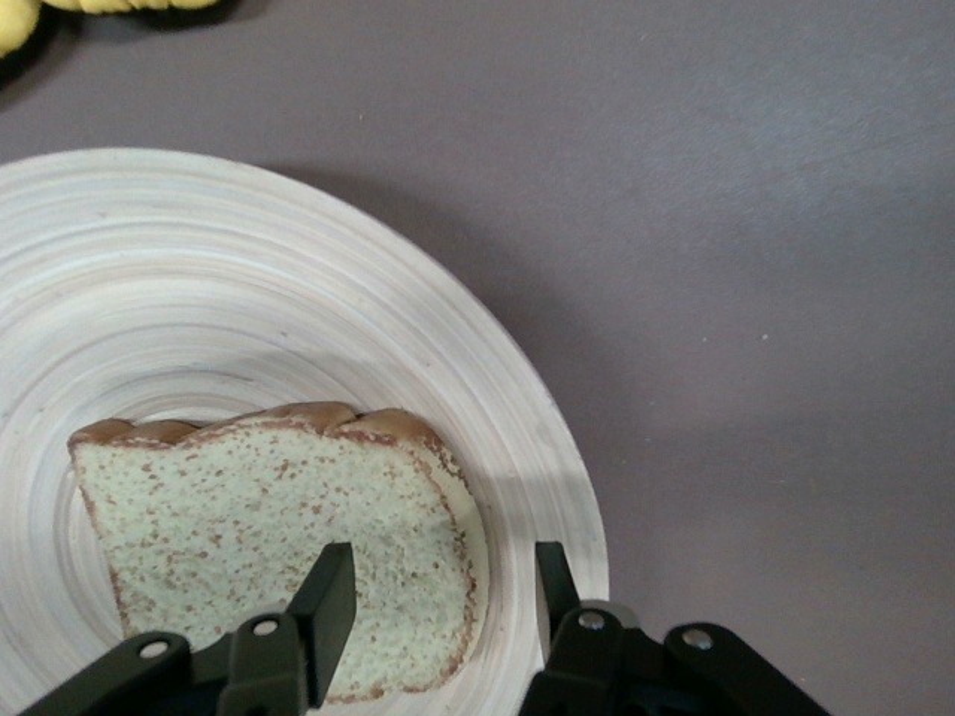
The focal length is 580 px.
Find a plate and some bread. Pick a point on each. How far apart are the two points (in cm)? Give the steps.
Plate: at (176, 284), depth ≈ 19.1 cm
Bread: at (217, 515), depth ≈ 19.8 cm
Difference in the image plane ≈ 8.0 cm
Depth difference = 19.8 − 19.1 = 0.7 cm
Straight-line distance = √(difference in the image plane² + depth difference²) = √(8.0² + 0.7²) = 8.0 cm
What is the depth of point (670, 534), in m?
0.226
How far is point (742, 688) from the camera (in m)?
0.092
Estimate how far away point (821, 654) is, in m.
0.230
